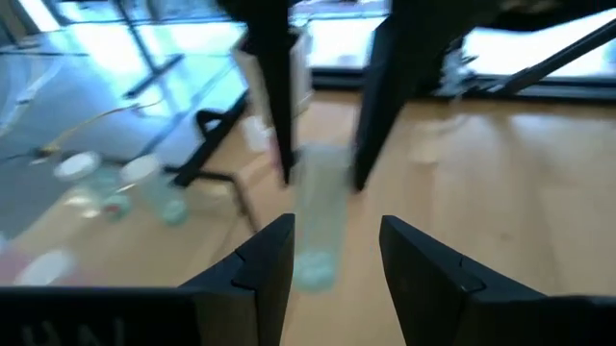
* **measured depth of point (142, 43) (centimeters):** 273.2
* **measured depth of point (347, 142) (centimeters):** 54.4
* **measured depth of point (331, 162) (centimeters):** 12.3
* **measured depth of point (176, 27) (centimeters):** 365.4
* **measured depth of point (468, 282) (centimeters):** 6.1
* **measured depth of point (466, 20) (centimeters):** 10.0
